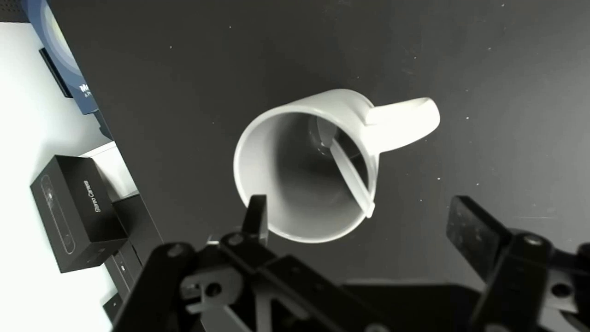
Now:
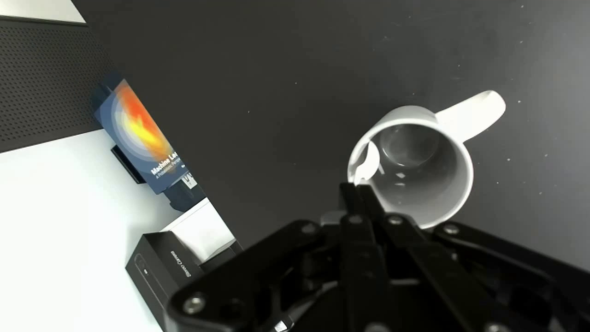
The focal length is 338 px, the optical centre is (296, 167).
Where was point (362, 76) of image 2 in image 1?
[306, 40]
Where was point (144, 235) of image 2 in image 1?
[56, 156]
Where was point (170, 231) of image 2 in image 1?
[91, 158]
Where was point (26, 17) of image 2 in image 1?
out of view
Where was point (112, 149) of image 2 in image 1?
[40, 50]
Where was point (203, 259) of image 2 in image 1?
[121, 195]
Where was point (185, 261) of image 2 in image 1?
[98, 194]
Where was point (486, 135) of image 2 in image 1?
[425, 145]
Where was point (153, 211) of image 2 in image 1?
[79, 131]
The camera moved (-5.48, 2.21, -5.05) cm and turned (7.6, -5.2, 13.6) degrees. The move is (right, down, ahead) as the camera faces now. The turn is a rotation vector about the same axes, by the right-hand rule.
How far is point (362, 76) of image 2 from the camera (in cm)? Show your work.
Same point in image 1: (306, 40)
Lens distortion: small
With the camera's turn undone = (306, 40) rotated by (-7.6, 5.2, -13.6) degrees = (312, 86)
Shift in x = 312 − 362 = -50 px
Pixels from centre = 312 − 296 = 16 px
Depth = (focal length × move right − pixels from centre × move ahead) / shift = (338 × (-5.48) − 16 × (-5.05)) / (-50) = (-1852.24 − (-80.8)) / (-50) = -1771.44 / (-50) = 35.4 cm
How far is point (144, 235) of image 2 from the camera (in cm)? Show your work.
Same point in image 1: (56, 156)
Lens distortion: small
With the camera's turn undone = (56, 156) rotated by (-7.6, 5.2, -13.6) degrees = (105, 251)
Shift in x = 105 − 144 = -39 px
Pixels from centre = 105 − 296 = -191 px
Depth = (focal length × move right − pixels from centre × move ahead) / shift = (338 × (-5.48) − (-191) × (-5.05)) / (-39) = (-1852.24 − 964.55) / (-39) = -2816.79 / (-39) = 72.2 cm
